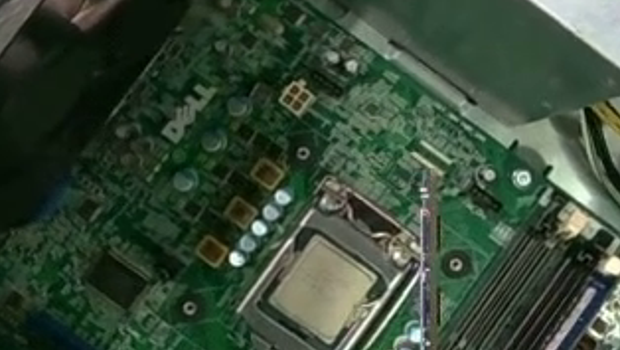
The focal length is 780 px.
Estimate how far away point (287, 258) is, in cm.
30.2
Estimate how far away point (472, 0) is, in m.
0.20
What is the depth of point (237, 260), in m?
0.30
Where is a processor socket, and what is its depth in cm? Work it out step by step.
Position in the image: (344, 265)
Edges: (281, 246), (379, 316)
Size in the image = √((379 − 281)² + (316 − 246)²) = 120 px
Actual size ≈ 4.7 cm
Depth = focal length × actual size / size in the image = 780 × 4.7 / 120 = 30.6 cm
